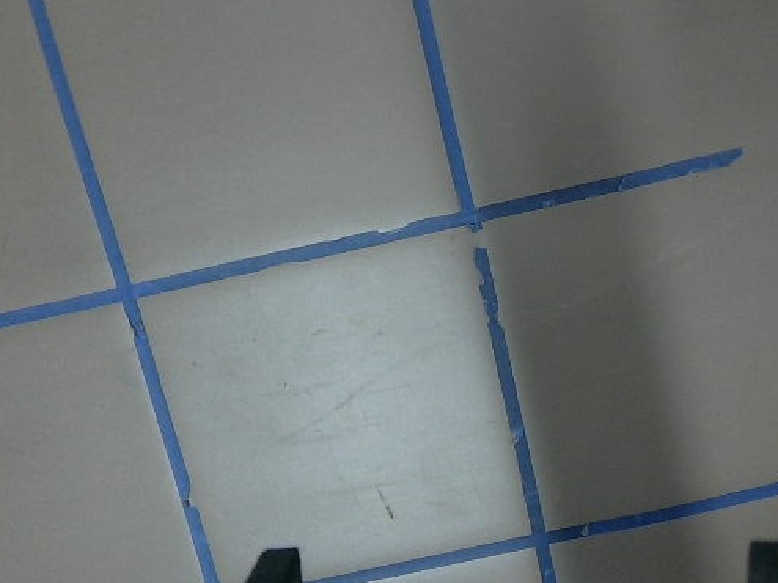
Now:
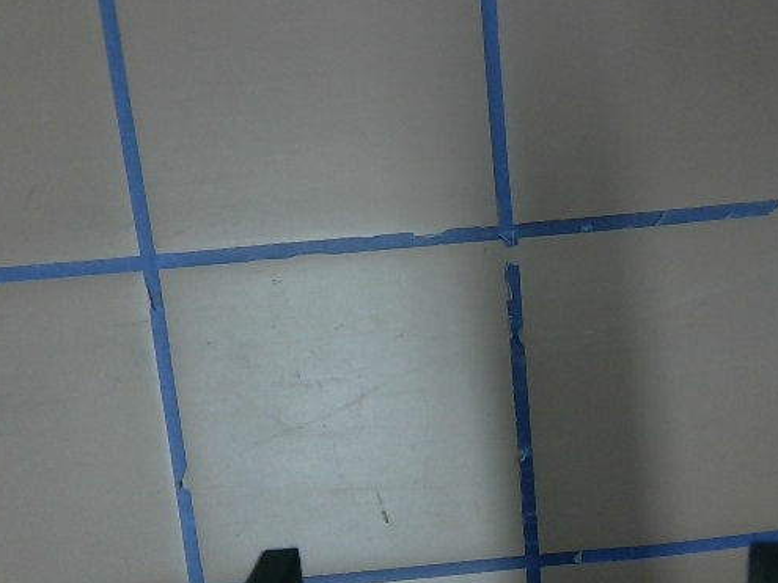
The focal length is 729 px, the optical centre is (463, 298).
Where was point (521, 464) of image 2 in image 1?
[515, 445]
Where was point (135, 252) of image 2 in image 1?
[112, 284]
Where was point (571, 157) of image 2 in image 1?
[523, 134]
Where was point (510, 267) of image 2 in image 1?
[477, 252]
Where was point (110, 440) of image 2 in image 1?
[115, 469]
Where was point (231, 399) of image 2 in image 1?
[224, 416]
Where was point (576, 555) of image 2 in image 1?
[583, 528]
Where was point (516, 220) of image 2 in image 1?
[477, 204]
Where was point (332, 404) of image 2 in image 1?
[322, 408]
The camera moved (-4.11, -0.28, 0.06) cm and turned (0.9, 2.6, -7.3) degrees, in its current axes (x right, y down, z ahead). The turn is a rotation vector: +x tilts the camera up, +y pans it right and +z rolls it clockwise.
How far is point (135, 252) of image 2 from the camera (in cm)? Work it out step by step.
Match in image 1: (112, 284)
Lens distortion: small
Corrected for the turn = (112, 284) rotated by (-0.9, -2.6, 7.3) degrees = (75, 248)
Disparity in x = 75 - 135 = -60 px
Pixels from centre = 75 - 463 = -388 px
Depth = (focal length * move right - pixels from centre * move ahead) / disparity = (729 * (-4.11) - (-388) * 0.06) / (-60) = (-2996.19 - (-23.28)) / (-60) = -2972.91 / (-60) = 49.5 cm
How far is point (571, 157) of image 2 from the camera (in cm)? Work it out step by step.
Match in image 1: (523, 134)
Lens distortion: small
Corrected for the turn = (523, 134) rotated by (-0.9, -2.6, 7.3) degrees = (509, 153)
Disparity in x = 509 - 571 = -62 px
Pixels from centre = 509 - 463 = 46 px
Depth = (focal length * move right - pixels from centre * move ahead) / disparity = (729 * (-4.11) - 46 * 0.06) / (-62) = (-2996.19 - 2.76) / (-62) = -2998.95 / (-62) = 48.4 cm
